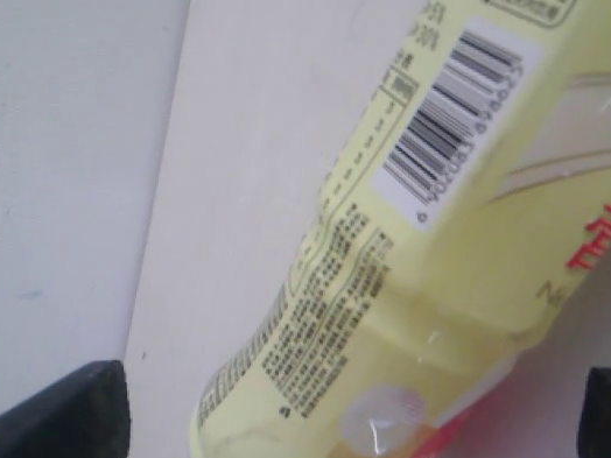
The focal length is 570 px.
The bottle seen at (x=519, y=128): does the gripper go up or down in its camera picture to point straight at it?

Up

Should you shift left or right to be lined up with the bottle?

Right

